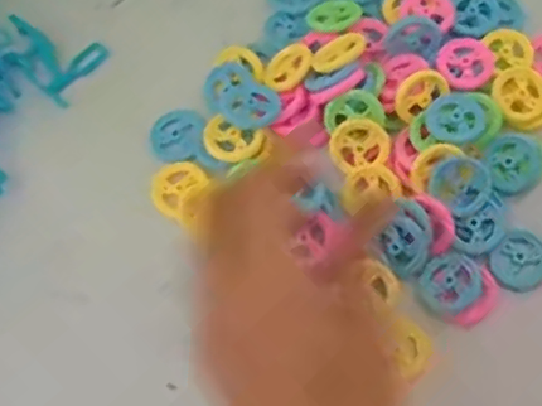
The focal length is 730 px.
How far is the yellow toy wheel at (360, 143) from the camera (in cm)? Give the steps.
Edges: (328, 145), (392, 145)
True size ≈ 3.1 cm
Apparent size = 392 − 328 = 64 px
Distance = focal length × true size / apparent size = 730 × 3.1 / 64 = 35.4 cm
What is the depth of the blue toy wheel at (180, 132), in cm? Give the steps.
Edges: (148, 136), (202, 136)
True size ≈ 2.8 cm
Apparent size = 202 − 148 = 54 px
Distance = focal length × true size / apparent size = 730 × 2.8 / 54 = 37.9 cm
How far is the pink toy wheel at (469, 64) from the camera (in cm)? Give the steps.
Edges: (435, 64), (496, 64)
True size ≈ 3.2 cm
Apparent size = 496 − 435 = 61 px
Distance = focal length × true size / apparent size = 730 × 3.2 / 61 = 38.3 cm
